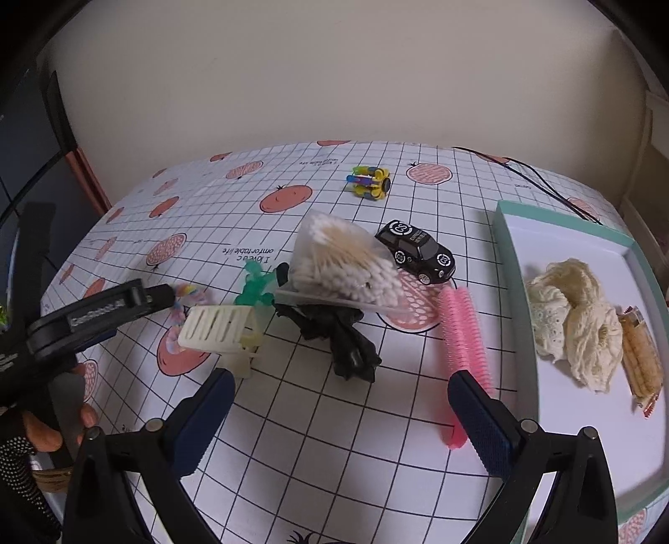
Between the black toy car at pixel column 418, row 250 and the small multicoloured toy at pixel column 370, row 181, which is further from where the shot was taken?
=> the small multicoloured toy
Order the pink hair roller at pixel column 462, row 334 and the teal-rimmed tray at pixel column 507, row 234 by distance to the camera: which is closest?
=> the pink hair roller
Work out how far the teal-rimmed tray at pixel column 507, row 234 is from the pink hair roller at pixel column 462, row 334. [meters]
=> 0.110m
